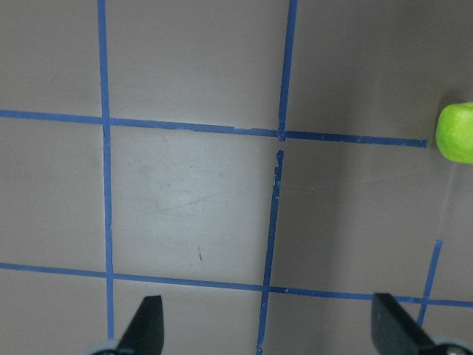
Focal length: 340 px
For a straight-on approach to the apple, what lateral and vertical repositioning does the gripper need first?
23.8cm right / 8.3cm up
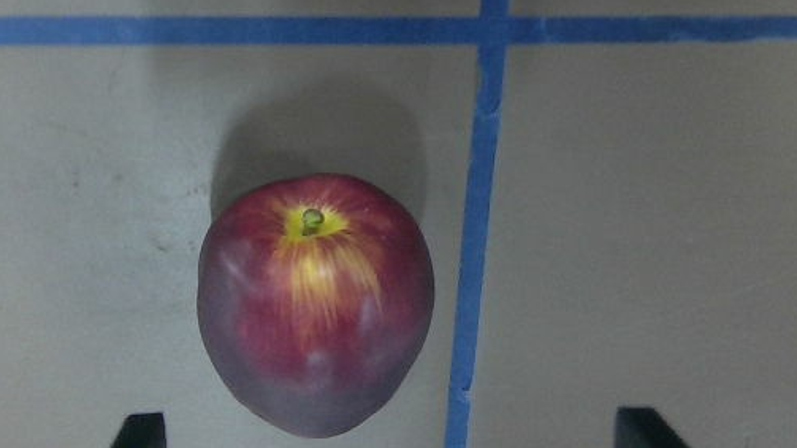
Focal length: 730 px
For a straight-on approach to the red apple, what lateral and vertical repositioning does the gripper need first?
1.7cm left / 1.7cm up
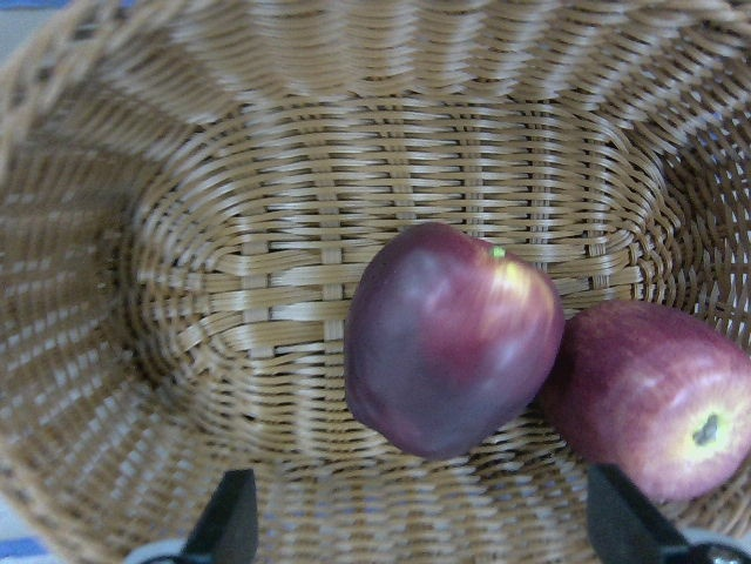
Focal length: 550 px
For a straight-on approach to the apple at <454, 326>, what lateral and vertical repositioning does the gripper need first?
1.3cm right / 4.1cm up
